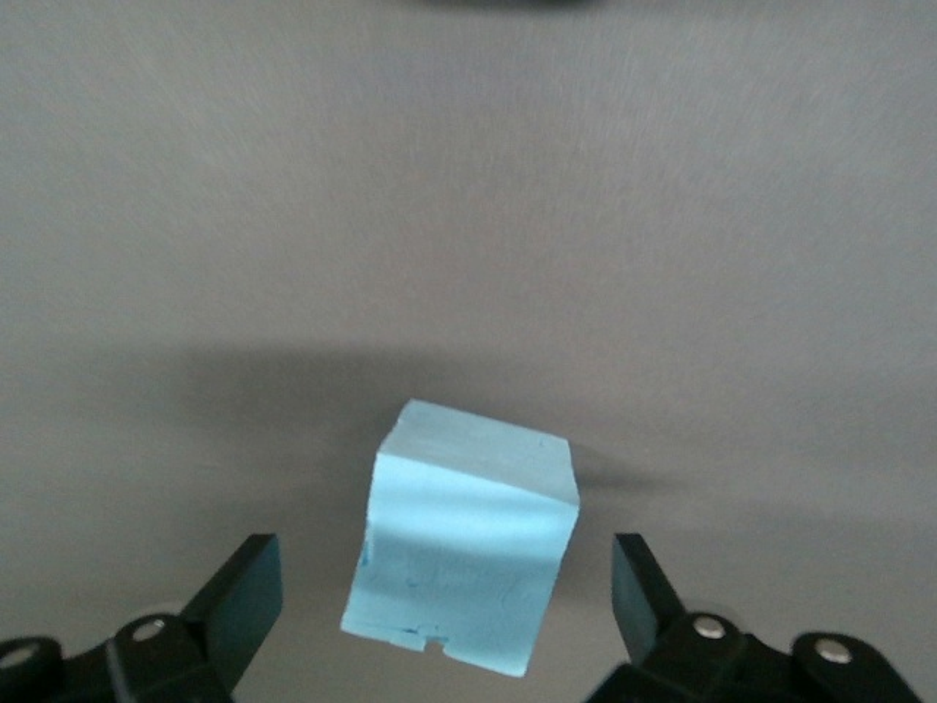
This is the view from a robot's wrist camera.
**Question:** The blue block at [473, 504] width, in cm?
**Answer:** approx. 5.6 cm

**Question:** So how far away from us is the blue block at [473, 504] in this picture, in cm?
**Answer:** approx. 15.8 cm

